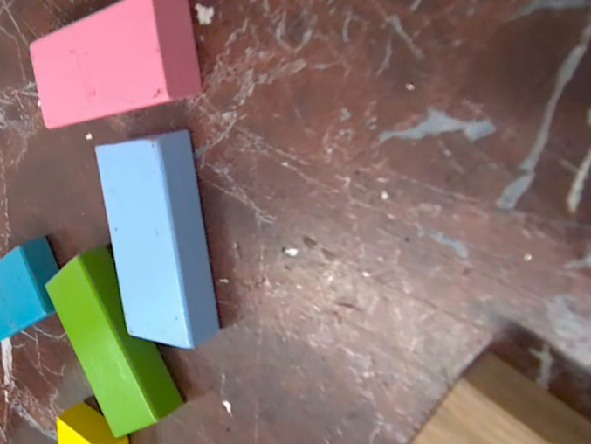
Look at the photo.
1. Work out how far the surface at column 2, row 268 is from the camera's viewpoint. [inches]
~9.0 inches
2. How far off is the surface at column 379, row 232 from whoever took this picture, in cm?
~15.6 centimeters
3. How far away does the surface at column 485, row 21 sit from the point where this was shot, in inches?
~5.3 inches
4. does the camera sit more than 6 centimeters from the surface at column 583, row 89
yes
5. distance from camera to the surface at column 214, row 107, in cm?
~17.2 centimeters
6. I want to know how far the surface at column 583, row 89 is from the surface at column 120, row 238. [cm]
~11.9 centimeters
